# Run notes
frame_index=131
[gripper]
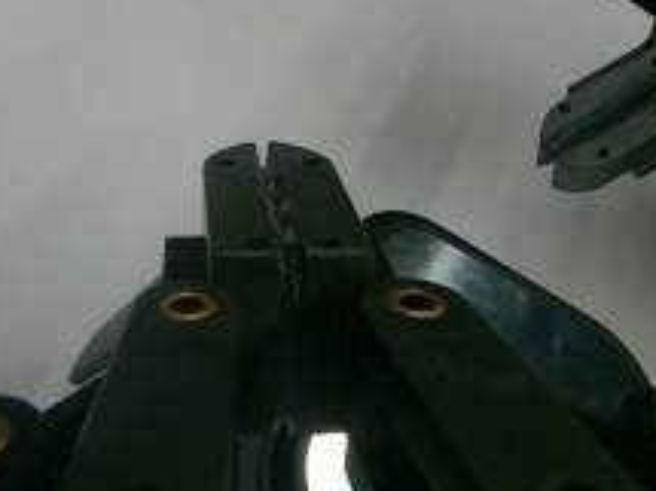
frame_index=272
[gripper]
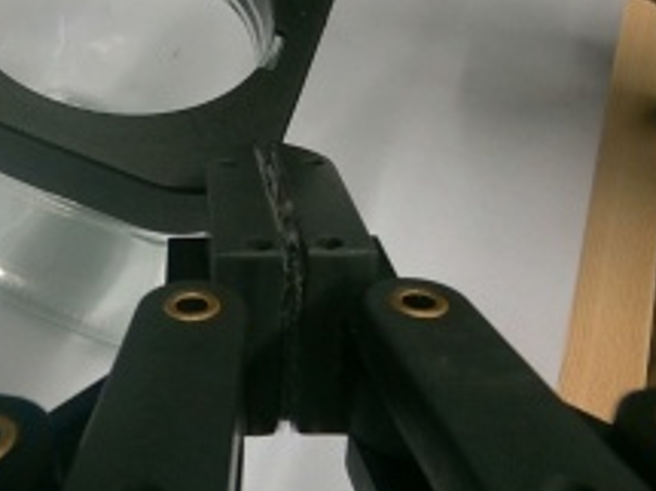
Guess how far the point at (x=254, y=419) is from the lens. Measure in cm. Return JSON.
{"estimate_cm": 8.7}

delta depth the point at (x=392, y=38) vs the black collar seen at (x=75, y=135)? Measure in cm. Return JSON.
{"estimate_cm": 17.4}

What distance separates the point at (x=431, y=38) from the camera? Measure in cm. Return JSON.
{"estimate_cm": 28.3}

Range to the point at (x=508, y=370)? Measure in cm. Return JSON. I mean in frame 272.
{"estimate_cm": 6.9}

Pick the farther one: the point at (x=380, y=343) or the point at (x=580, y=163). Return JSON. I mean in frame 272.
{"estimate": "point at (x=580, y=163)"}

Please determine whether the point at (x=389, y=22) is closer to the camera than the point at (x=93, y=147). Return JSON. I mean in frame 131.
{"estimate": false}

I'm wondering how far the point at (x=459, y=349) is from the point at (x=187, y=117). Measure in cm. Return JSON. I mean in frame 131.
{"estimate_cm": 18.9}

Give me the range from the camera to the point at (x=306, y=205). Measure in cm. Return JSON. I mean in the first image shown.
{"estimate_cm": 9.5}

